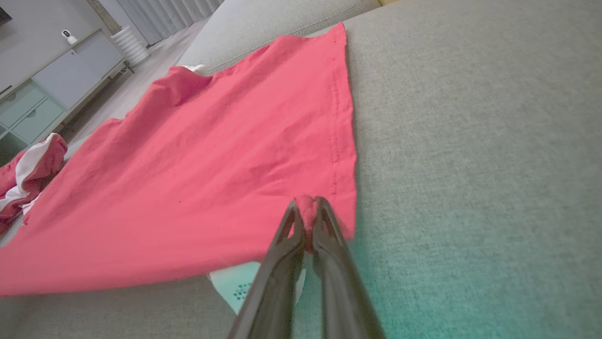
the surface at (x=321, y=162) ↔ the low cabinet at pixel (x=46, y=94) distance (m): 2.727
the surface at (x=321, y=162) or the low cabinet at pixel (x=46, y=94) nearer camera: surface at (x=321, y=162)
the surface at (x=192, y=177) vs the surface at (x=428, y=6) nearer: surface at (x=192, y=177)
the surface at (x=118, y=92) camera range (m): 2.496
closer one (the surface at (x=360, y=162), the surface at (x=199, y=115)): surface at (x=360, y=162)
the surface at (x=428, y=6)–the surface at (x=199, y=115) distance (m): 0.274
